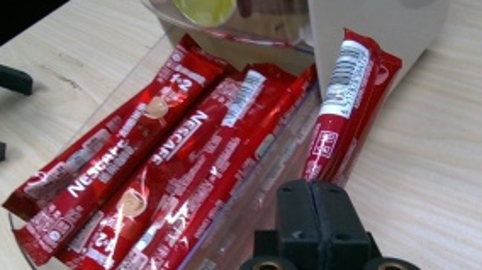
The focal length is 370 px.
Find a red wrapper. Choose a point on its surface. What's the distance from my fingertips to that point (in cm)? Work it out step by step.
Where the fingertips would meet: at (299, 210), depth ≈ 11.2 cm
Red wrapper: at (190, 72), depth ≈ 21.5 cm
Ahead = object depth − fingertip depth = 21.5 − 11.2 = 10.3 cm
Right of the fingertips ≈ -5.5 cm
Down from the fingertips ≈ -7.3 cm
Distance = √(ahead² + right² + down²) = √(10.3² + (-5.5)² + (-7.3)²) = 13.8 cm
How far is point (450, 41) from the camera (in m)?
0.289
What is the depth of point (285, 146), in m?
0.184
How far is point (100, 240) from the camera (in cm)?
18.6
